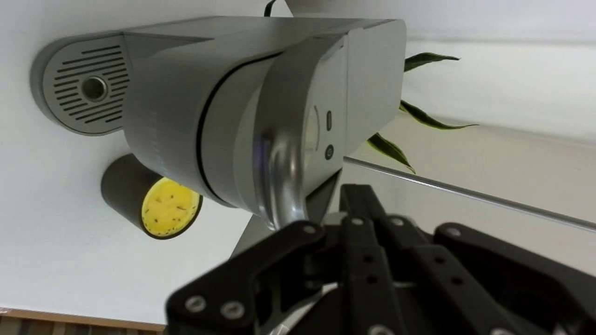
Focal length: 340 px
Prompt: Which has the larger distance to the camera, the surface at (301, 92) or the surface at (164, 62)? Reply in plain English.
Response: Of the surface at (301, 92) and the surface at (164, 62), the one with the larger depth is the surface at (164, 62).

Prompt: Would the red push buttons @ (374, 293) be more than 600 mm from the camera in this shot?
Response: I can't tell, because I don't see any red push buttons.

Prompt: How far does the camera sit from the buttons @ (329, 152)? Reply in plain English.
Response: The buttons @ (329, 152) lie at roughly 278 mm from the camera.

Prompt: Report the point-to-point distance between the tray @ (69, 85) and the surface at (567, 43). Reply in plain English.
Response: Measured in 3D, the distance from the tray @ (69, 85) to the surface at (567, 43) is 841 mm.

Prompt: Say whether the surface at (116, 57) sits closer to the lens than the surface at (124, 304) does.
Response: yes

